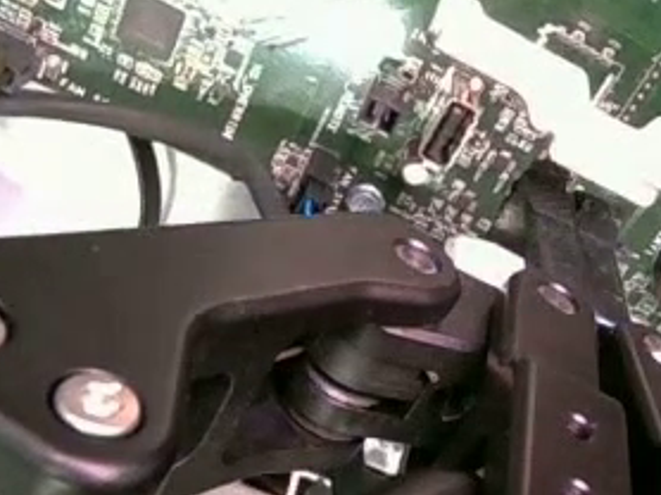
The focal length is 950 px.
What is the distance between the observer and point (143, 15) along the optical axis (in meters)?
0.188

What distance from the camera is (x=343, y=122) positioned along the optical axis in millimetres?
192

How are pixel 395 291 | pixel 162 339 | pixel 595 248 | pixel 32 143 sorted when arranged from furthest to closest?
pixel 32 143
pixel 595 248
pixel 395 291
pixel 162 339

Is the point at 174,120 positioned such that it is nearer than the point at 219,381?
No

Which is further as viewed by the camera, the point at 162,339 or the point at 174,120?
the point at 174,120

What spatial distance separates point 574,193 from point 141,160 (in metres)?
0.093

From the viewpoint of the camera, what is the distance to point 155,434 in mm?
74

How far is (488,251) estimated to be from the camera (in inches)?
5.45

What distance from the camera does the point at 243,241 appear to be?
0.337 feet

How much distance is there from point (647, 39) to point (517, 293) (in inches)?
3.22

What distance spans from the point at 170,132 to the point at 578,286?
0.301ft

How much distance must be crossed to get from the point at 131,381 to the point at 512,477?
33 mm

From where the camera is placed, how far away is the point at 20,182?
0.226 metres

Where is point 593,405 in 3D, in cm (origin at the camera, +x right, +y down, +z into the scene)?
(2.7, 1.6, 9.5)

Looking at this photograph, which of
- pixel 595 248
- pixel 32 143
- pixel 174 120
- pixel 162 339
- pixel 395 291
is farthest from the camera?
pixel 32 143

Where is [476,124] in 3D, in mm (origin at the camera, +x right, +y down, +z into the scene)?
(29, -24, 188)

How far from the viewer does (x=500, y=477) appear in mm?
82

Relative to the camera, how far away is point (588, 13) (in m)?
0.173

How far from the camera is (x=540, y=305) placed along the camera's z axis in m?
0.115

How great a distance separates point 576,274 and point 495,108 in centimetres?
6.2

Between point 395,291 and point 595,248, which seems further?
point 595,248

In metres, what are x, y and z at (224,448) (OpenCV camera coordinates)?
(-0.011, 0.022, 0.103)
